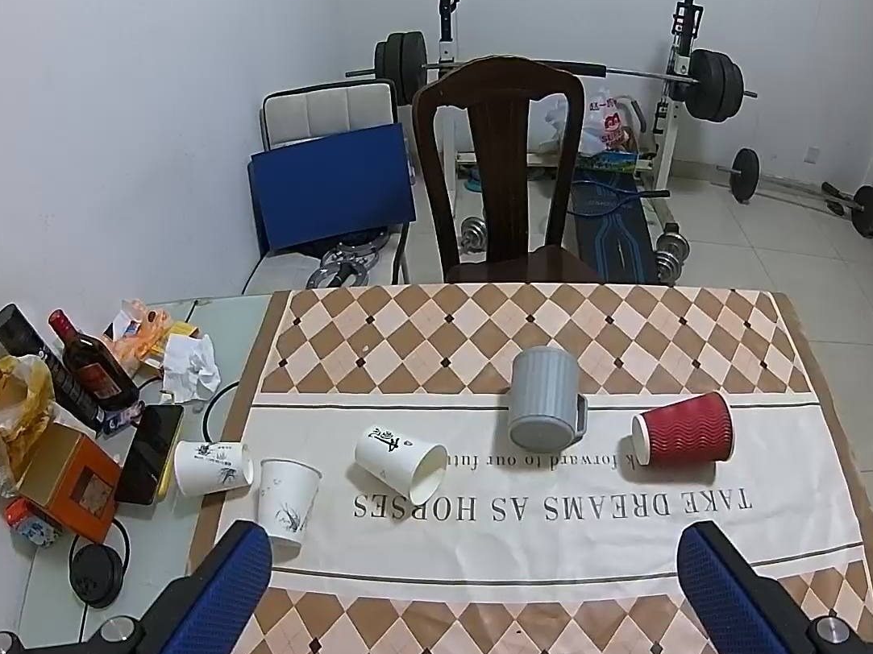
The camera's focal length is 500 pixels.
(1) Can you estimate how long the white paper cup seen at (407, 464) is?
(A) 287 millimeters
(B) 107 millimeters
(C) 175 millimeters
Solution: (B)
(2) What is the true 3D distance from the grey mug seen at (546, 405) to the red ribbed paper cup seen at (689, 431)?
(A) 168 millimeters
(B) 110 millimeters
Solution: (A)
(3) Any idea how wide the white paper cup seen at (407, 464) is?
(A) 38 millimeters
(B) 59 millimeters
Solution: (B)
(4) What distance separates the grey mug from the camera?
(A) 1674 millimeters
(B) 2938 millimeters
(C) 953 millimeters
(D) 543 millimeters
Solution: (D)
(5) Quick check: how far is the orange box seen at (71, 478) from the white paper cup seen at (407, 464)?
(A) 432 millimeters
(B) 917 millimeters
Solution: (A)
